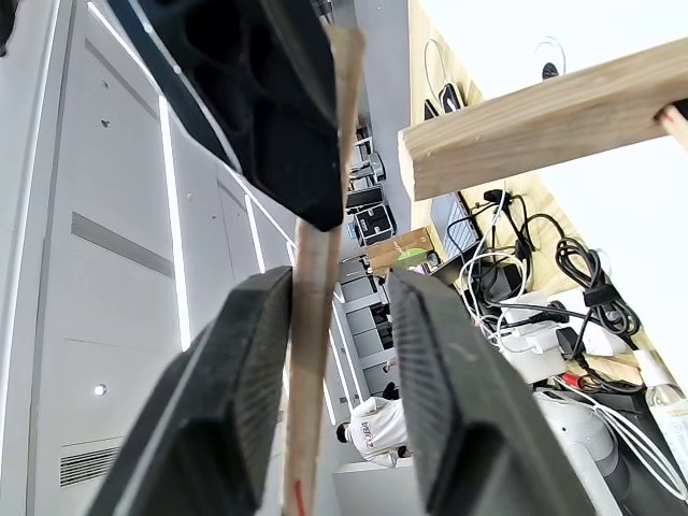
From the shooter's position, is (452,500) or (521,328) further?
(521,328)

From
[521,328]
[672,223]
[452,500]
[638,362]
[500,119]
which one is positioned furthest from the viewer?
[521,328]

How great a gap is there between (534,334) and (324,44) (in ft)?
1.81

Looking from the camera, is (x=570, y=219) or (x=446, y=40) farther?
(x=446, y=40)

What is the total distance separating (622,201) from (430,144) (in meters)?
0.32

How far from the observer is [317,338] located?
9.7 centimetres

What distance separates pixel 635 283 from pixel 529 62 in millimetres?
283

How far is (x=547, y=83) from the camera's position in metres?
0.13

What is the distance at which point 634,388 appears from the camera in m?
0.41

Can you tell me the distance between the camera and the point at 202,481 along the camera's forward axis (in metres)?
0.06

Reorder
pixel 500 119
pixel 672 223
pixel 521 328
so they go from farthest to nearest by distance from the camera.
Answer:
pixel 521 328 > pixel 672 223 > pixel 500 119

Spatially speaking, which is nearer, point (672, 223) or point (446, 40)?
point (672, 223)

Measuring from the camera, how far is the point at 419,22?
0.70 metres

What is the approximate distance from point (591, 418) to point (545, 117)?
49.3cm

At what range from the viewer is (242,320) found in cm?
6.6

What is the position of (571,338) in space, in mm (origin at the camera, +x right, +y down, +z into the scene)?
(327, 102, 465)

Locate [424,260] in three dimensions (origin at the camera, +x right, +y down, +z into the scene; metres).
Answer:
(0.353, -0.027, 1.391)

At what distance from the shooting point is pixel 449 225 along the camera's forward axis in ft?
3.10

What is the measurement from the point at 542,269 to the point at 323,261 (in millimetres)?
575

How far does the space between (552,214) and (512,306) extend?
0.482 feet

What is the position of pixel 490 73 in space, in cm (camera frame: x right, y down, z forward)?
(22.1, -28.6, 48.3)

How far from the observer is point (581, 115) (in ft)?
0.42

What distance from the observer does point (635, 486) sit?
0.44 m
